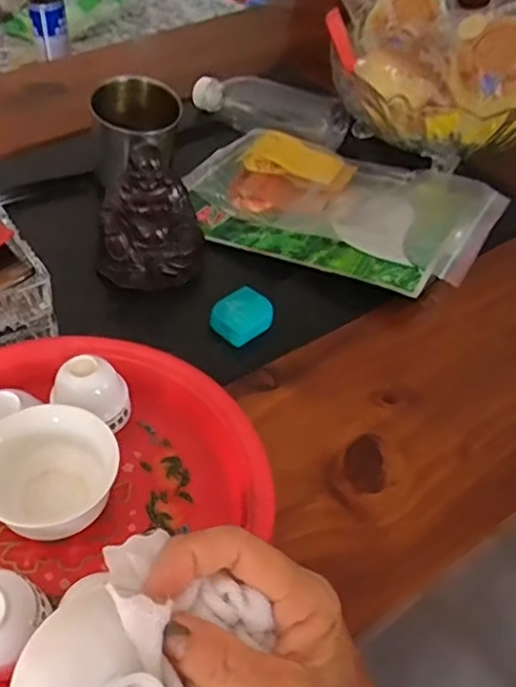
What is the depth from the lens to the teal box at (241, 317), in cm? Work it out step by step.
Edge pixels: (215, 333), (268, 299)
Actual span parallel to the image plane: about 5.0 cm
Apparent span = sqrt((268 - 215)^2 + (333 - 299)^2) = 63 px
Focal length: about 620 px
Distance from the camera = focal length * actual span / apparent span = 620 * 5.0 / 63 = 49.2 cm
